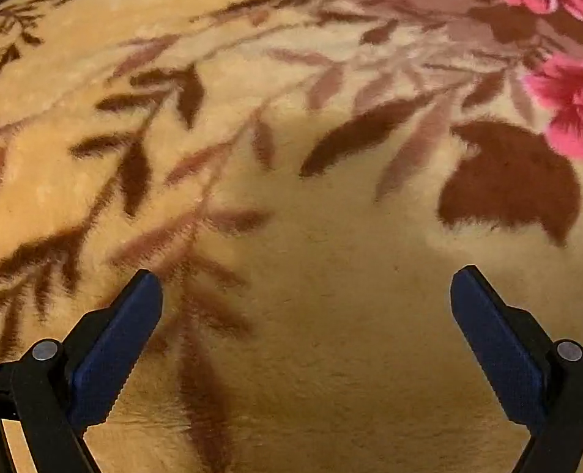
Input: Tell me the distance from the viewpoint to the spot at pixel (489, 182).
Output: From the viewpoint of this photo, the spot at pixel (489, 182) is 0.181 m away.
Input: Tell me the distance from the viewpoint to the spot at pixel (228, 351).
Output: From the viewpoint of this photo, the spot at pixel (228, 351) is 0.135 m away.
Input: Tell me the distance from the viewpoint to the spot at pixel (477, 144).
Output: From the viewpoint of this photo, the spot at pixel (477, 144) is 0.194 m away.
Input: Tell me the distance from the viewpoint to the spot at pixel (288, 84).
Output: From the viewpoint of this photo, the spot at pixel (288, 84) is 0.216 m away.
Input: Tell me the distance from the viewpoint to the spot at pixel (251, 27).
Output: From the viewpoint of this photo, the spot at pixel (251, 27) is 0.256 m away.
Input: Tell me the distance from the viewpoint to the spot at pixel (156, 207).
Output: From the viewpoint of this photo, the spot at pixel (156, 207) is 0.172 m away.
